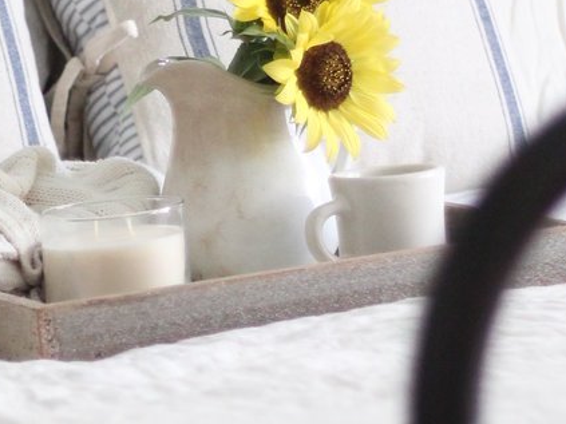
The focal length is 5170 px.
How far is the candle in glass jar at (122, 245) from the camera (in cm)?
389.9
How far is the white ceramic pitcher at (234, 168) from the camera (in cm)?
400.7
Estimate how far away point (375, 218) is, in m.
4.014
